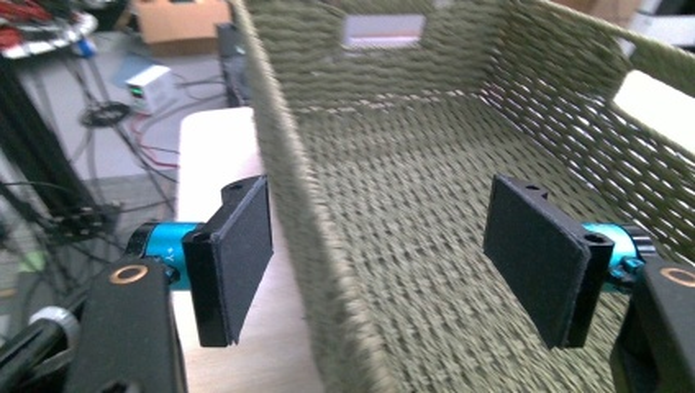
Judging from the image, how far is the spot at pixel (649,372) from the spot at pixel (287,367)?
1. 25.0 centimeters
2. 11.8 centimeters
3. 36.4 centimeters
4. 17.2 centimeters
4.
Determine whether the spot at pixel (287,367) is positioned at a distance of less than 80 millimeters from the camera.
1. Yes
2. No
2.
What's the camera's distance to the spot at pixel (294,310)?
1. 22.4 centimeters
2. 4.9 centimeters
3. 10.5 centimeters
1.
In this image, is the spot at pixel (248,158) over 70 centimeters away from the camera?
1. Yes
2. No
2.
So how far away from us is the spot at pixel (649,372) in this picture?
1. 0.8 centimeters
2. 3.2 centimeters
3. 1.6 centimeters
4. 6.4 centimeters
4.
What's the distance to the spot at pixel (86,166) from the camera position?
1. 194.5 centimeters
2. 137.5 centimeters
2.
